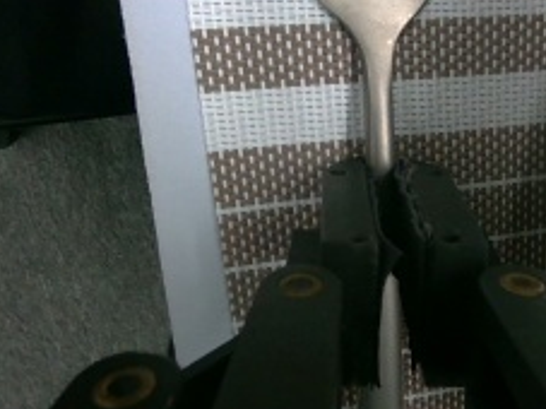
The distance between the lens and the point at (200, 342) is 114 mm.
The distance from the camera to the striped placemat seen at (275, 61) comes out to 96 mm.
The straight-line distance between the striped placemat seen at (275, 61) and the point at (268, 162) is 19 mm.
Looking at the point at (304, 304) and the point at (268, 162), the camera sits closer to the point at (304, 304).
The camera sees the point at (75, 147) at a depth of 709 mm.
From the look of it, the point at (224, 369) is 70 mm from the camera.
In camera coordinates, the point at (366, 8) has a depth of 75 mm.
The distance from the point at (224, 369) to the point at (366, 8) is 54 mm.
